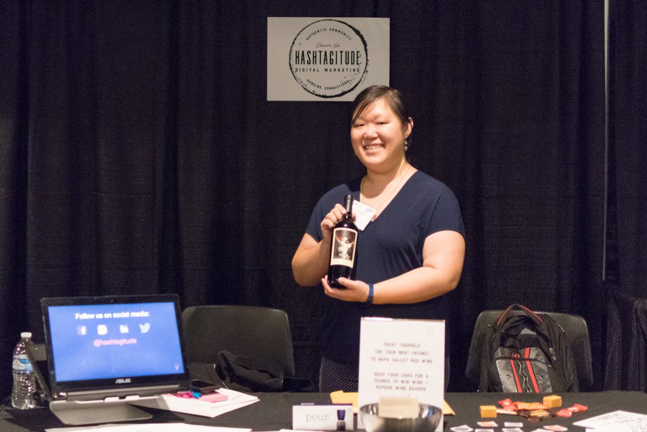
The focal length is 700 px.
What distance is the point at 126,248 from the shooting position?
11.2 feet

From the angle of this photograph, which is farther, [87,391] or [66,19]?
[66,19]

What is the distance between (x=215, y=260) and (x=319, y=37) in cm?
121

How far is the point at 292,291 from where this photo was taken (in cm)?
342

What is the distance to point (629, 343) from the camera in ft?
9.98

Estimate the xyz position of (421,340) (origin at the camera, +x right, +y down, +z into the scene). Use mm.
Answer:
(214, 273, 1531)

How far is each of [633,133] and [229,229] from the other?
6.46 ft

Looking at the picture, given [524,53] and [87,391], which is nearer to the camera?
[87,391]

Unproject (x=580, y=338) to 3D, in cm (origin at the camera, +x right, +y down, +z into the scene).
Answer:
(104, 49, 281)

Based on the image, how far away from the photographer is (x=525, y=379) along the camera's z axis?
8.78 ft

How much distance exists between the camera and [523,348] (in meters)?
2.77

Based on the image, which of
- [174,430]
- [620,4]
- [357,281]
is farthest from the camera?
[620,4]

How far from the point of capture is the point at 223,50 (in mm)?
3402

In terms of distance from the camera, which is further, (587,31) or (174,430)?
(587,31)

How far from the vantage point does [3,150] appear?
132 inches

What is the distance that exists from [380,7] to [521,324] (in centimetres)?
164

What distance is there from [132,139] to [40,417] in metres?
1.78

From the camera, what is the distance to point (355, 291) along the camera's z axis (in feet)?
7.18

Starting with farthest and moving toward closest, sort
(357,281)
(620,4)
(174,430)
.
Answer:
(620,4)
(357,281)
(174,430)

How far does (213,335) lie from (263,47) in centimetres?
141

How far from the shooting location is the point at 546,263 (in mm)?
3348

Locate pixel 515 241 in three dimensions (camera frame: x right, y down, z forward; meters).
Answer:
(0.93, 0.13, 3.37)

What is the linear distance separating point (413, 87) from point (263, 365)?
1582 mm
